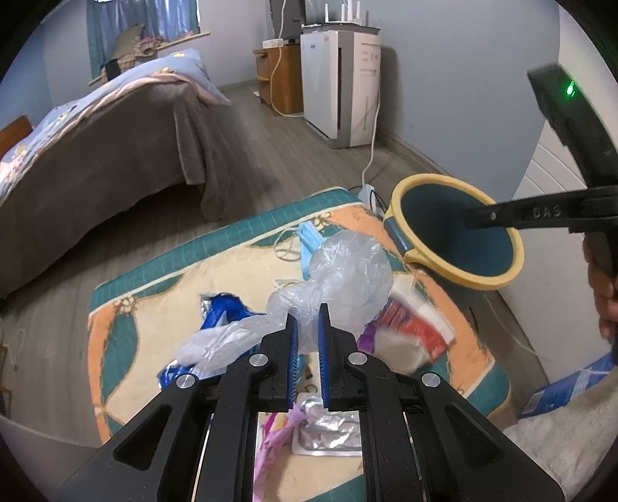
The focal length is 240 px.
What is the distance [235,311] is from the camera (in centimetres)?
24.5

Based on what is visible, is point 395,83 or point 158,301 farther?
point 395,83

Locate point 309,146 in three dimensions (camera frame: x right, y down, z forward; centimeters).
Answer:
(-0.2, -51.0, 103.7)

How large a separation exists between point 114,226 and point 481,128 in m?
1.40

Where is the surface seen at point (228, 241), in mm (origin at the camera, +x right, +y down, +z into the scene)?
(-119, -21, 336)

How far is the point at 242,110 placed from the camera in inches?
61.04

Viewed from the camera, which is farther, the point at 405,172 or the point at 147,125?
the point at 405,172

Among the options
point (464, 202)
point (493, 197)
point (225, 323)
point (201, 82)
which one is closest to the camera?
point (225, 323)

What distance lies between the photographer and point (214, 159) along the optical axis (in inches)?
26.74

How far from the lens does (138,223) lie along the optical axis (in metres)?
0.74

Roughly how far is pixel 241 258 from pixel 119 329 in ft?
0.72

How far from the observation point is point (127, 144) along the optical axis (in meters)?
0.47

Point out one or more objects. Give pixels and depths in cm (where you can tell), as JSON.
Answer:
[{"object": "blister pack", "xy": [332, 433], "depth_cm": 18.0}, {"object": "patterned rug", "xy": [162, 294], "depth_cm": 28.8}, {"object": "blue foil wrapper", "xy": [220, 309], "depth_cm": 23.9}, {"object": "bin", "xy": [456, 239], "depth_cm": 46.6}, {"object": "grey cover", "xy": [97, 162]}, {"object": "crumpled clear plastic bag", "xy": [348, 270]}]

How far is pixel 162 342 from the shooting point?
24.8cm

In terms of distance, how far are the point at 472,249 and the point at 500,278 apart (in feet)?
0.69

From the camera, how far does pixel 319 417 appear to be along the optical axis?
192 millimetres

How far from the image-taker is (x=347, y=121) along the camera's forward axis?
36.22 inches

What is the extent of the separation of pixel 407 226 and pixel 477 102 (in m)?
0.62
